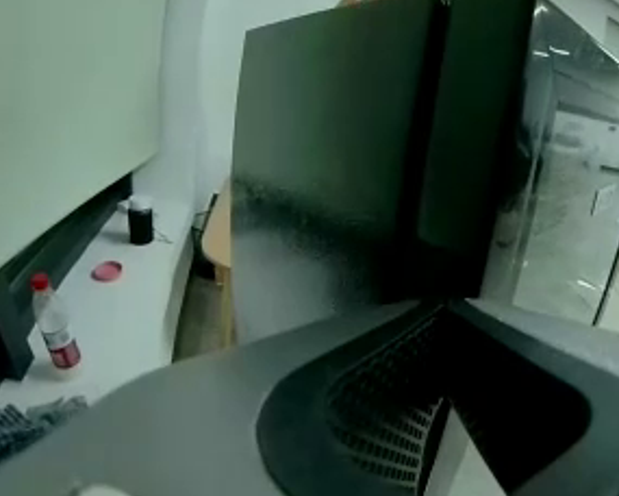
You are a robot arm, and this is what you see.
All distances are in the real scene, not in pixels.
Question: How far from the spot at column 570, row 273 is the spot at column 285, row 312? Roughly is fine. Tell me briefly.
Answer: It comes to 243 mm.

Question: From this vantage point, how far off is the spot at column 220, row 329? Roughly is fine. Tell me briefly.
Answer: About 1464 mm.

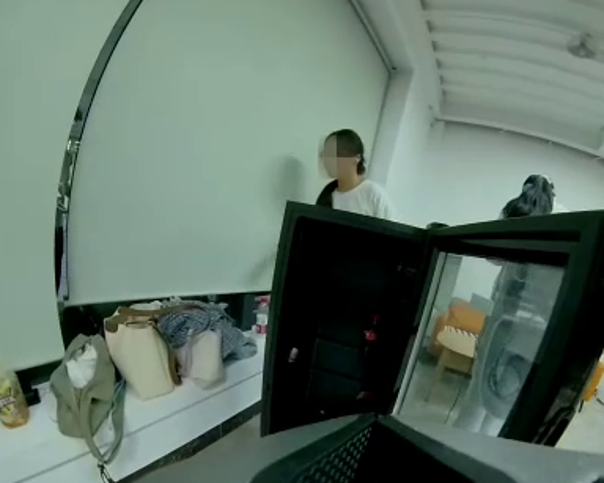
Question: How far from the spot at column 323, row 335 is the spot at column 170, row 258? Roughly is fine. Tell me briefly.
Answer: It comes to 687 mm.

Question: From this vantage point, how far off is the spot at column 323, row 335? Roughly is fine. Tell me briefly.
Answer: About 828 mm.

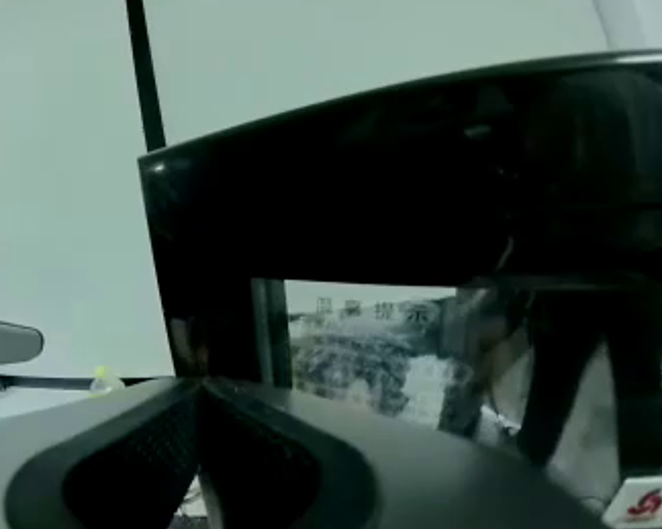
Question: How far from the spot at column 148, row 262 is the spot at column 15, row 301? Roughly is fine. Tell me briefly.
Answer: It comes to 500 mm.

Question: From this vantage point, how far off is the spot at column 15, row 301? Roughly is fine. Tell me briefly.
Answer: About 624 mm.

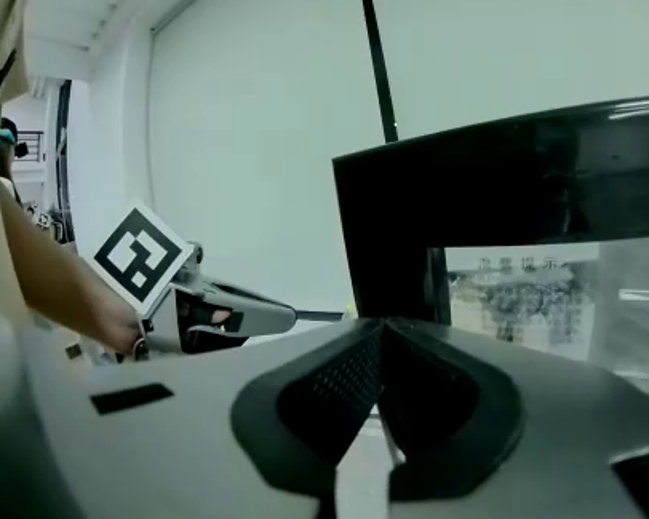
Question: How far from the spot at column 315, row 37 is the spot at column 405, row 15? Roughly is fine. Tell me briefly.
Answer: It comes to 407 mm.

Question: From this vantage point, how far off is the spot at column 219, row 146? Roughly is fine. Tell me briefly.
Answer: About 1205 mm.

